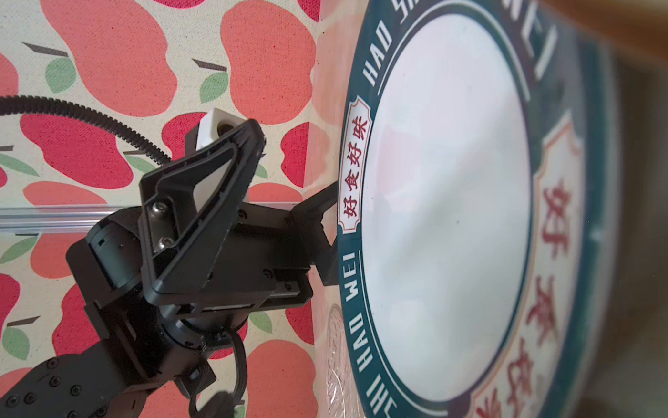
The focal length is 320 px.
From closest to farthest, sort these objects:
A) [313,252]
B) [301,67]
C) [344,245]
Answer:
[344,245] → [313,252] → [301,67]

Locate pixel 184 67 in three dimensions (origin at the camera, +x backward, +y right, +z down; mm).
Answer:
(-482, -214, -191)

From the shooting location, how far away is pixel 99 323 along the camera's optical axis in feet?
0.73

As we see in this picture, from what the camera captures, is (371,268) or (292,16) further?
(292,16)

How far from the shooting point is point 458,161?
98 millimetres

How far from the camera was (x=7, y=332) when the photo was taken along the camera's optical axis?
1.881ft

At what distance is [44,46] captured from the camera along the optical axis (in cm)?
44.6

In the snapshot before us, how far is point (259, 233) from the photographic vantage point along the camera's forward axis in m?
0.23

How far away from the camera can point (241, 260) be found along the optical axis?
0.20 metres

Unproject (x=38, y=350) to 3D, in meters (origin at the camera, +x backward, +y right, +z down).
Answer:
(-0.564, -0.506, 0.230)

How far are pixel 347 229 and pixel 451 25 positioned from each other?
5.02 inches

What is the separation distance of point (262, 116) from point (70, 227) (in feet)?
1.56

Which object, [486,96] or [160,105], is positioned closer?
[486,96]

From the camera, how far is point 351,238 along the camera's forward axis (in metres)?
0.20

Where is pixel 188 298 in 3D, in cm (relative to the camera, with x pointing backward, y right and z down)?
(-15.9, -7.1, 4.2)

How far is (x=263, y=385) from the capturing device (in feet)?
1.90

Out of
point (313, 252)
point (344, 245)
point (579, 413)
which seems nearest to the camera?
point (579, 413)

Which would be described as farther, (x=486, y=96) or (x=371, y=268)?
(x=371, y=268)

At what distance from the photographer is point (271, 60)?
18.92 inches

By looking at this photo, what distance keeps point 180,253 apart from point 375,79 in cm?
12.6

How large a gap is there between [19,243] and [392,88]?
0.83 meters

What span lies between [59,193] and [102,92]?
27.8cm

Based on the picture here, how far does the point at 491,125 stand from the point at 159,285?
14.4cm
